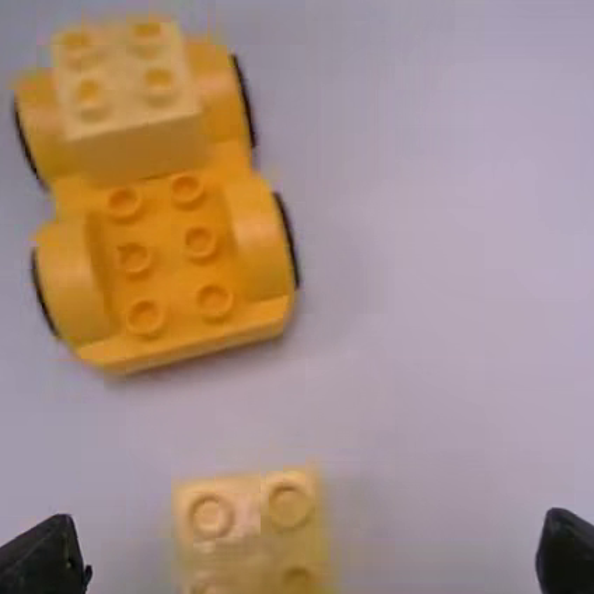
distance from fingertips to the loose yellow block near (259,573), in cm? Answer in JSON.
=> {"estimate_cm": 2}
